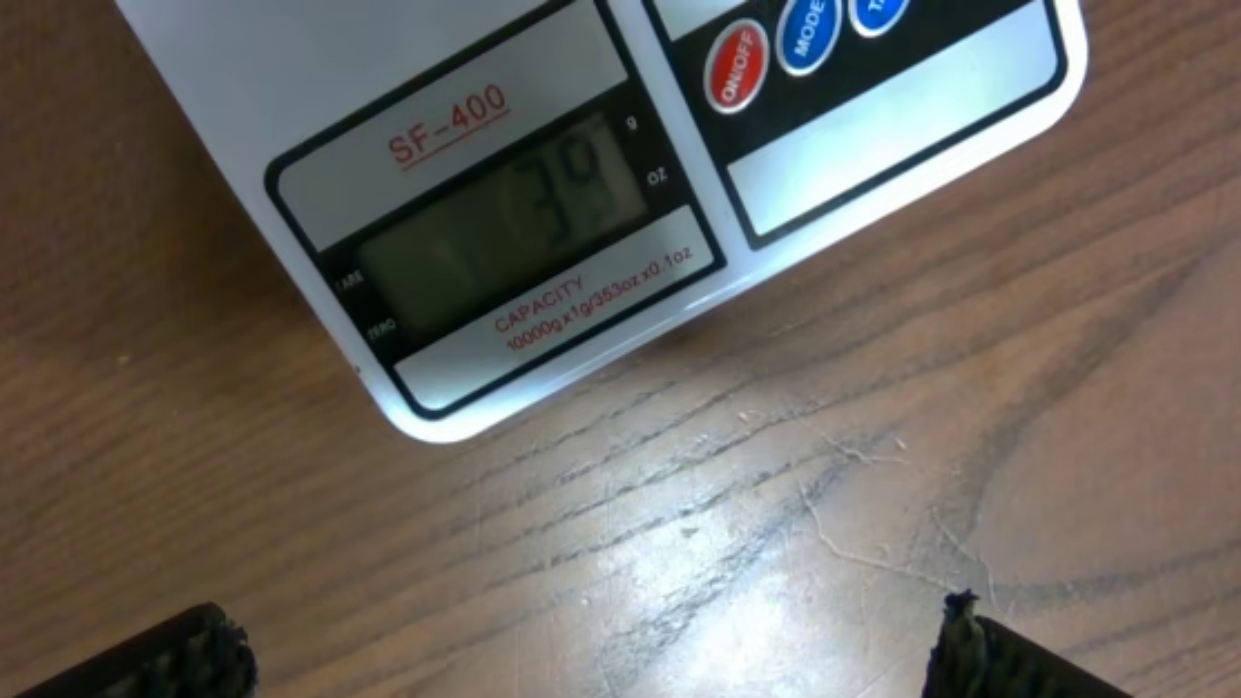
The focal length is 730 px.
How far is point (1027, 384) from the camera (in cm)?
16.6
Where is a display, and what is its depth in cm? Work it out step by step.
Location: (472, 248)
Edge pixels: (383, 297), (626, 164)
Size in pixels = √((626 - 383)² + (297 - 164)²) = 277 px
True size ≈ 5.2 cm
Depth = focal length · true size / size in pixels = 730 · 5.2 / 277 = 13.7 cm
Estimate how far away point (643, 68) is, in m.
0.13
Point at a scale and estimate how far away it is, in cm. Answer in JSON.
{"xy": [527, 170], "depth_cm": 13.2}
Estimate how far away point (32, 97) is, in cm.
14.4
